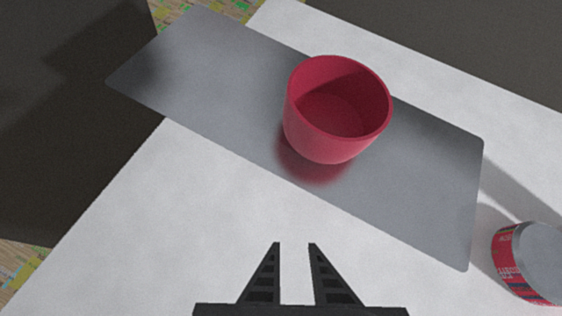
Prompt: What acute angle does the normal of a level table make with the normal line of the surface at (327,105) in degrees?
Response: 0

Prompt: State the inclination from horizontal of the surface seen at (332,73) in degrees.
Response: 88

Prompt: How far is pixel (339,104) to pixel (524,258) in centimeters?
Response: 26.1

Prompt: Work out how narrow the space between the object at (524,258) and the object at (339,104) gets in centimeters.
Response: 17.9

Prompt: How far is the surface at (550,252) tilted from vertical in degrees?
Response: 90

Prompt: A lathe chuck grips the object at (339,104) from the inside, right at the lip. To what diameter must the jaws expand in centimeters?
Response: 11.2

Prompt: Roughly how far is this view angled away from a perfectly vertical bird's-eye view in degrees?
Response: 27

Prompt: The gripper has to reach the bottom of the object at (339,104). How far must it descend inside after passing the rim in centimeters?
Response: 5.9

